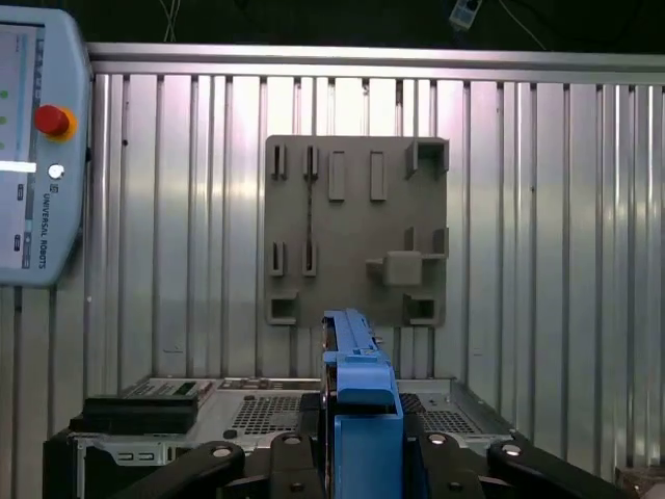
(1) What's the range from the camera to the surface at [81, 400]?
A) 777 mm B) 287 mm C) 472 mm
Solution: C) 472 mm
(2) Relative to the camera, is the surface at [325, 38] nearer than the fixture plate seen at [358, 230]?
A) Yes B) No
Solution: B) No
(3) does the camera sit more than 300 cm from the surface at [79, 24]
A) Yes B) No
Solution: B) No
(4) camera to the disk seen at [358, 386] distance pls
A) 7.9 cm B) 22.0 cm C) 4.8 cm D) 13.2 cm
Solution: D) 13.2 cm
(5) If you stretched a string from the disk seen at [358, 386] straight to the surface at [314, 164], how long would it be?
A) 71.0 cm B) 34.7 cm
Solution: B) 34.7 cm
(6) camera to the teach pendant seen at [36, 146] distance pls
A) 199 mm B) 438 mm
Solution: B) 438 mm
